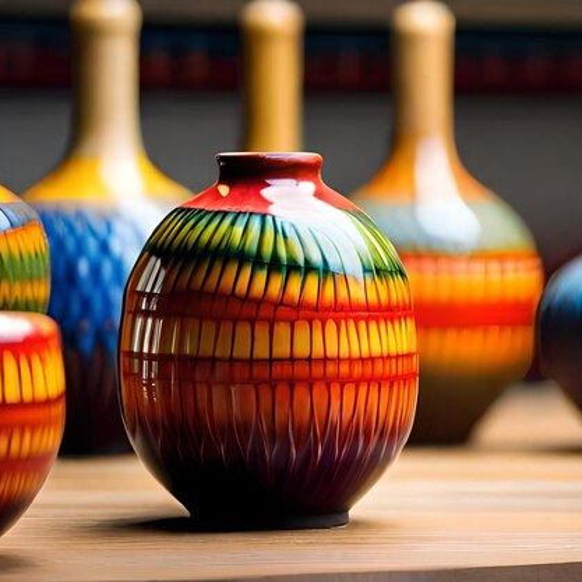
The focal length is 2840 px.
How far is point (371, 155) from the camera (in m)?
2.37
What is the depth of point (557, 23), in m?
2.28
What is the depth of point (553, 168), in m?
2.40
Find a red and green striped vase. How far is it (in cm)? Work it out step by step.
Pixel: (268, 349)
Edges: (268, 154), (268, 525)
Size in the image = 525 − 154 = 371 px
Actual size ≈ 19.3 cm
Distance = focal length × actual size ÷ size in the image = 2840 × 19.3 ÷ 371 = 147.7 cm
